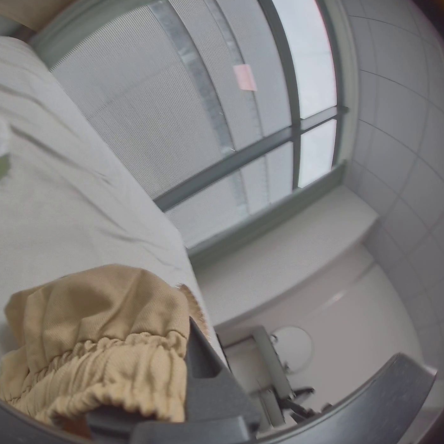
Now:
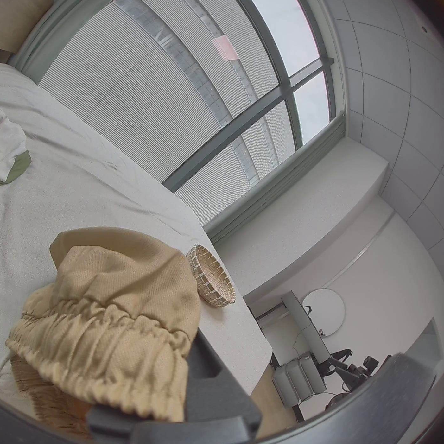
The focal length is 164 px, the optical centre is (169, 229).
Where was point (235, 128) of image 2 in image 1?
[237, 161]
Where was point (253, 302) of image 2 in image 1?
[222, 331]
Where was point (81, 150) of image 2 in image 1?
[73, 157]
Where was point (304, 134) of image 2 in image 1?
[302, 177]
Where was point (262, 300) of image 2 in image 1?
[232, 329]
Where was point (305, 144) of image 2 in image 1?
[301, 187]
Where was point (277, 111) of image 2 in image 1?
[282, 151]
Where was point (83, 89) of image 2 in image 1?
[94, 86]
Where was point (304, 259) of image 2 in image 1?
[280, 298]
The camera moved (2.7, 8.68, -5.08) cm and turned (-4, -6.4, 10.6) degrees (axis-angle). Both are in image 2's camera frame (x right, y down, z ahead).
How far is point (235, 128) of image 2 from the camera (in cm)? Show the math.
Match in image 1: (237, 161)
Lens distortion: too large to triangulate
Estimated depth ≈ 125.9 cm
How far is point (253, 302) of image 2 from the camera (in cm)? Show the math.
Match in image 1: (222, 331)
Lens distortion: too large to triangulate
Estimated depth ≈ 214.0 cm
